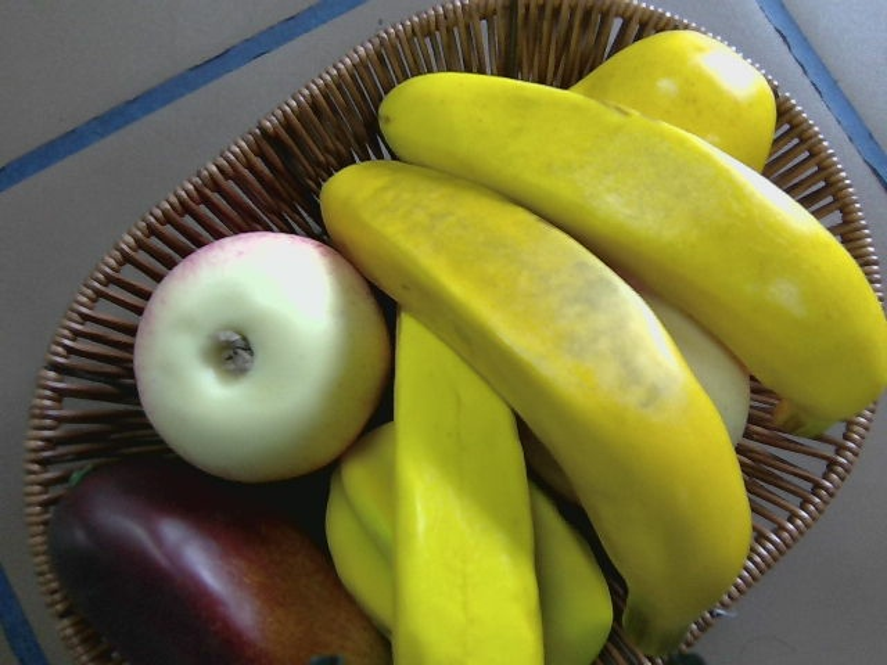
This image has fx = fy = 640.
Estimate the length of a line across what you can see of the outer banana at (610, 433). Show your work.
True span ≈ 15.2 cm
Endpoints: (408, 165), (727, 587)
Apparent span = √((727 - 408)² + (587 - 165)²) = 529 px
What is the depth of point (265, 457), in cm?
18.8
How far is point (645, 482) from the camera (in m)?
0.15
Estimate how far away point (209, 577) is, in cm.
18.5
